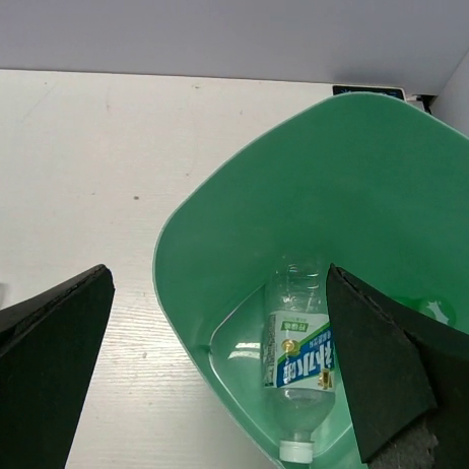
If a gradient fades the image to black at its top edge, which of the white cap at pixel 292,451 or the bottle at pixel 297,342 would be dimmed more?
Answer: the bottle
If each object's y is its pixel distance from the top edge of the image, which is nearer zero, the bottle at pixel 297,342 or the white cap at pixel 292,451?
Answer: the bottle
